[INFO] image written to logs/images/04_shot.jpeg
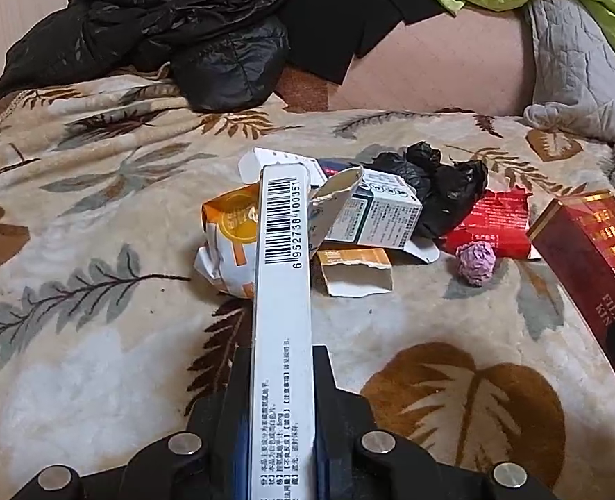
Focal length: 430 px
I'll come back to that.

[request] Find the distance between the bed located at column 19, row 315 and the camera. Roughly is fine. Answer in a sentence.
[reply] The bed located at column 19, row 315 sits 22 centimeters from the camera.
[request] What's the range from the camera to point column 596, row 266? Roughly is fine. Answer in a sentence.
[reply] The depth at point column 596, row 266 is 13 centimeters.
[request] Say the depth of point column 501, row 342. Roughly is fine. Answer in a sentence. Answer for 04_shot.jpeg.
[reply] Looking through the camera, point column 501, row 342 is about 24 centimeters away.
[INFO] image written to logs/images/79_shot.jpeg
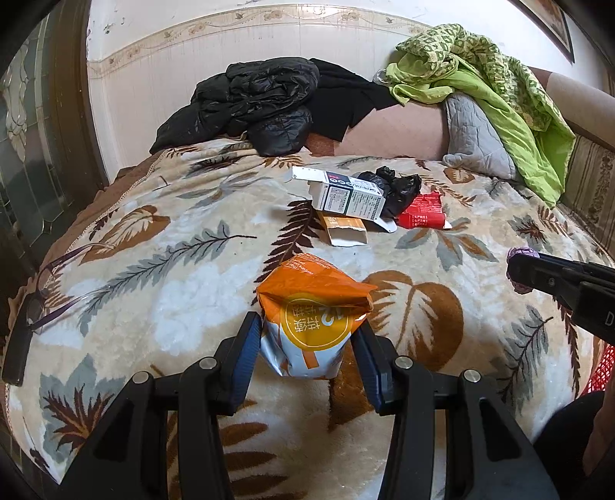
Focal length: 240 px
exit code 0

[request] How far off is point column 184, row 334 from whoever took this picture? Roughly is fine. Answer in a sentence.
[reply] The depth of point column 184, row 334 is 17 centimeters.
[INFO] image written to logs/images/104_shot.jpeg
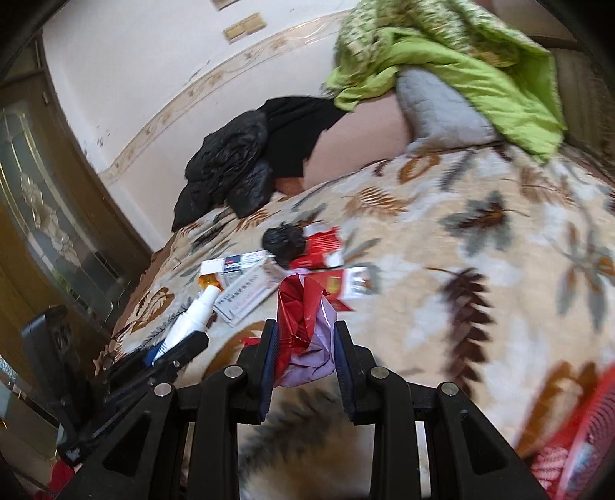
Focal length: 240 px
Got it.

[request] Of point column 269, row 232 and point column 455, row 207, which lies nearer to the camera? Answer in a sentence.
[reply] From the camera's viewpoint, the closer of point column 269, row 232 and point column 455, row 207 is point column 455, row 207.
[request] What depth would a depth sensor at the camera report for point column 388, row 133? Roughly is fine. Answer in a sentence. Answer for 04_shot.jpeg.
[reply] The distance from the camera to point column 388, row 133 is 53 centimeters.
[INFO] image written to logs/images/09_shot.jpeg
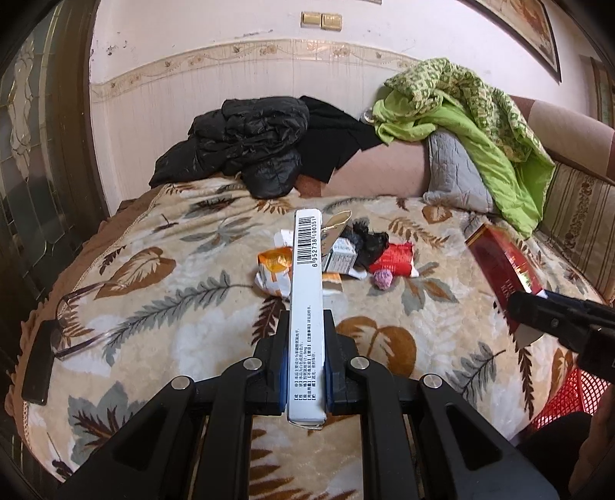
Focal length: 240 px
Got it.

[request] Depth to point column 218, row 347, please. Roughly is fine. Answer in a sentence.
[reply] From where the picture was taken, point column 218, row 347 is about 24 centimeters away.
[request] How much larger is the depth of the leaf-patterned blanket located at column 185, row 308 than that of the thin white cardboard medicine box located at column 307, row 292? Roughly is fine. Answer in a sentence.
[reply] From the camera, the leaf-patterned blanket located at column 185, row 308 is more distant than the thin white cardboard medicine box located at column 307, row 292 by 19 centimeters.
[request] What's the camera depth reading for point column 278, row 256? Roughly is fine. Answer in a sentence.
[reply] The distance between the camera and point column 278, row 256 comes out to 31 centimeters.
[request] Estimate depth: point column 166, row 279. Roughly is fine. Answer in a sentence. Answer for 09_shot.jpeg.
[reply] The distance from the camera to point column 166, row 279 is 34 centimeters.
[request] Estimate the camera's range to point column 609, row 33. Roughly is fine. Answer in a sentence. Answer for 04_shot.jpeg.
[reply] The distance from the camera to point column 609, row 33 is 57 centimeters.
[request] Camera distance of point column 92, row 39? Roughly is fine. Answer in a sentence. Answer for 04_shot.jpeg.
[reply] The camera is separated from point column 92, row 39 by 53 centimeters.
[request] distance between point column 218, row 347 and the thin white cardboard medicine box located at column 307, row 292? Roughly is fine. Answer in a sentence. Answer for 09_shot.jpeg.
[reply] The thin white cardboard medicine box located at column 307, row 292 lies at a distance from point column 218, row 347 of about 19 centimeters.
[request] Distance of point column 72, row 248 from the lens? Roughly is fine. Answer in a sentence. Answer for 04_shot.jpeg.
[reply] From the lens, point column 72, row 248 is about 28 centimeters away.
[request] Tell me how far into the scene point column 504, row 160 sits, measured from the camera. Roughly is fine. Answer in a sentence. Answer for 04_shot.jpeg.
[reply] In camera coordinates, point column 504, row 160 has a depth of 46 centimeters.
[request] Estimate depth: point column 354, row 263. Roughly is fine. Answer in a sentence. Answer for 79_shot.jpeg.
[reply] The distance between the camera and point column 354, row 263 comes out to 25 centimeters.
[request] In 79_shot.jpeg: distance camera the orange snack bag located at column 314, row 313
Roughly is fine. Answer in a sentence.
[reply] Along the camera's viewing axis, the orange snack bag located at column 314, row 313 is 10 centimeters out.
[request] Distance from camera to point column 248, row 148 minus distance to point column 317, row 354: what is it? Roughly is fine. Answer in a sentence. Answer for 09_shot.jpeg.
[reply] From the camera, point column 248, row 148 is more distant than point column 317, row 354 by 52 centimeters.
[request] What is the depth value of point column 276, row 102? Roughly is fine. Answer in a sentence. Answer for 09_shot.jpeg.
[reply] The z-distance from the camera to point column 276, row 102 is 64 centimeters.
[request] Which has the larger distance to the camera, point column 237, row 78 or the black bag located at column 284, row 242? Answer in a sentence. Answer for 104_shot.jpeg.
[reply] Between point column 237, row 78 and the black bag located at column 284, row 242, the greater distance from the camera belongs to point column 237, row 78.
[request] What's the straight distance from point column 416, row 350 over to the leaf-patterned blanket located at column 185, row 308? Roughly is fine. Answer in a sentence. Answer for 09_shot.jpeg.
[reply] In the real scene, point column 416, row 350 and the leaf-patterned blanket located at column 185, row 308 are separated by 30 centimeters, point to point.
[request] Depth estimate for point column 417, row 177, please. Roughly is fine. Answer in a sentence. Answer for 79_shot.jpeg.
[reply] Looking through the camera, point column 417, row 177 is about 27 centimeters away.
